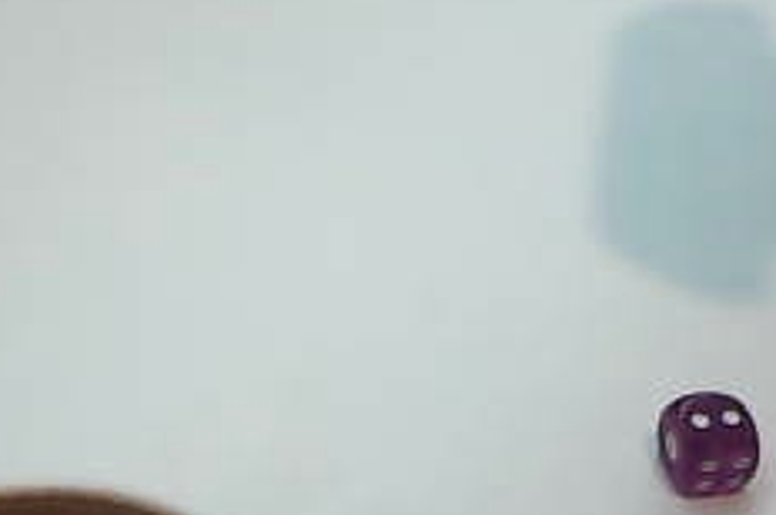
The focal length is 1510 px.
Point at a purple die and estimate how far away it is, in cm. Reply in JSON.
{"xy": [710, 449], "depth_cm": 23.2}
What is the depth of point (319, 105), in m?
0.311
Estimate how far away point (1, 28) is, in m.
0.331
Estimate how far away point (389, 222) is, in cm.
28.5
